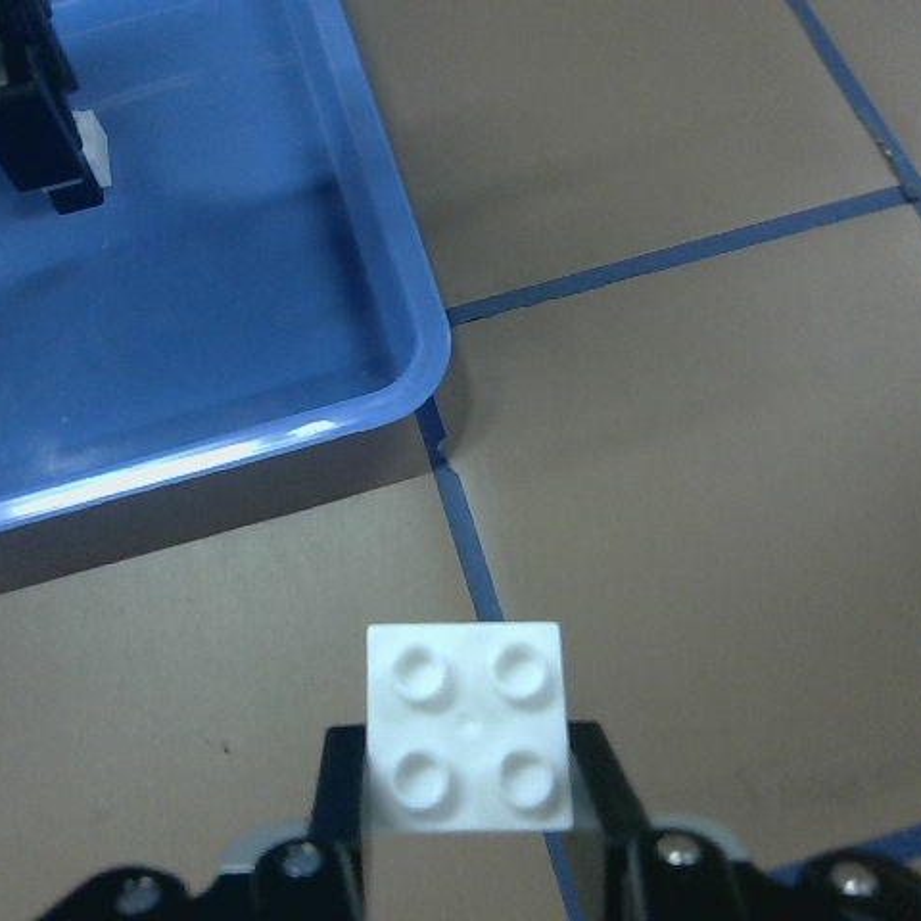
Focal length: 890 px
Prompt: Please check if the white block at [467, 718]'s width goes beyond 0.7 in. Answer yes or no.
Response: Yes

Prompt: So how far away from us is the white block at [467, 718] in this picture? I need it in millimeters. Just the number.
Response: 140

